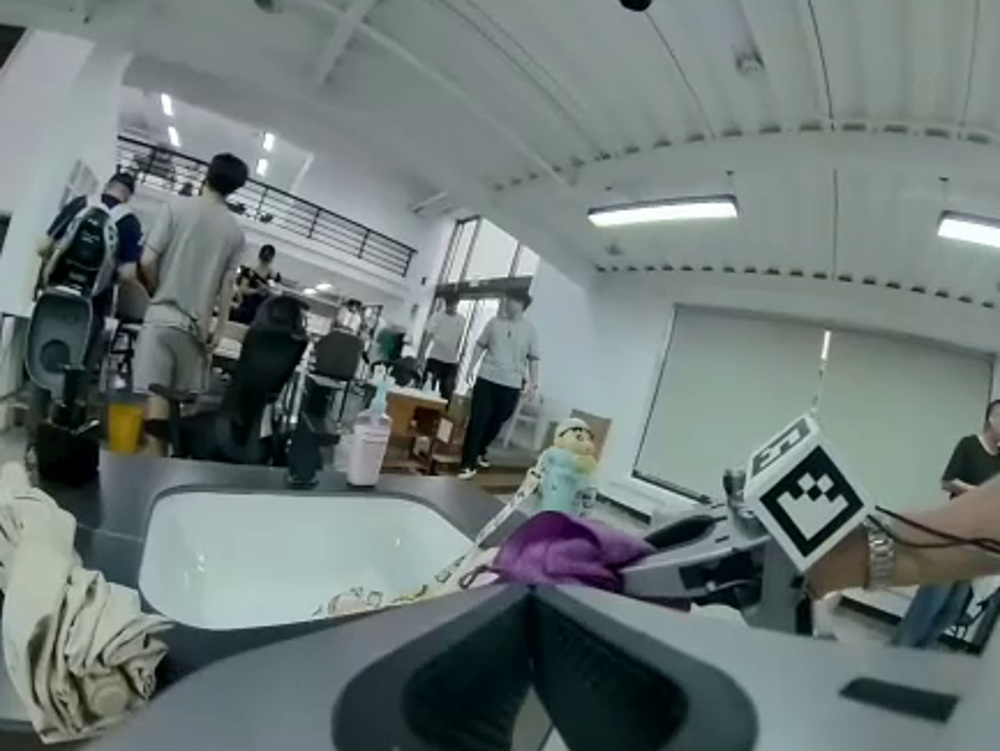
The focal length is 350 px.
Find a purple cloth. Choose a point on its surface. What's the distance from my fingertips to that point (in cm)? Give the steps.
Where the fingertips would meet: pixel (543, 577), depth ≈ 11.0 cm
Purple cloth: pixel (555, 548), depth ≈ 25.6 cm
Ahead = object depth − fingertip depth = 25.6 − 11.0 = 14.6 cm
Right of the fingertips ≈ 1.9 cm
Down from the fingertips ≈ 4.8 cm
Straight-line distance = √(ahead² + right² + down²) = √(14.6² + 1.9² + 4.8²) = 15.5 cm
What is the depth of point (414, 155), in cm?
248.5
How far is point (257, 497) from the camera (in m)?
0.447
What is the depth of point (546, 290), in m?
5.092
